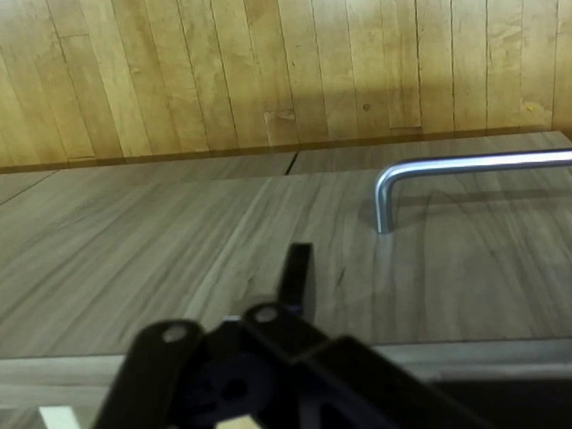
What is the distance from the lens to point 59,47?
983 mm

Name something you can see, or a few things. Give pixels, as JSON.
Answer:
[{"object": "silver bar handle", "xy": [510, 161]}]

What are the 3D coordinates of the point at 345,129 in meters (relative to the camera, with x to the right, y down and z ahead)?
(0.111, -0.156, 0.948)

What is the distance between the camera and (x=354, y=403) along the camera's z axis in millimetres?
84

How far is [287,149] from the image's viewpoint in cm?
97.9

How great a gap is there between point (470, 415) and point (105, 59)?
3.321 ft

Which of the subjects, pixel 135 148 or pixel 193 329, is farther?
pixel 135 148

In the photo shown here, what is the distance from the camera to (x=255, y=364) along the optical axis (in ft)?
0.380

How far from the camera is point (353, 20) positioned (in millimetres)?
875

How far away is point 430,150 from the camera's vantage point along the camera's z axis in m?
0.802

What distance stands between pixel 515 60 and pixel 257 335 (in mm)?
889

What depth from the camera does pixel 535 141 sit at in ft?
2.511

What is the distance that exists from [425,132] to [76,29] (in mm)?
644

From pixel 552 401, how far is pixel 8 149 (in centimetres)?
115.7

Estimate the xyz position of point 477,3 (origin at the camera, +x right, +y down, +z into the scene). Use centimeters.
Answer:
(31.8, -35.3, 82.7)

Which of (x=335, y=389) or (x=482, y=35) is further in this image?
(x=482, y=35)

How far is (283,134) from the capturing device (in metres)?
0.969

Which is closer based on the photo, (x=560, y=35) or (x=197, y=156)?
(x=560, y=35)
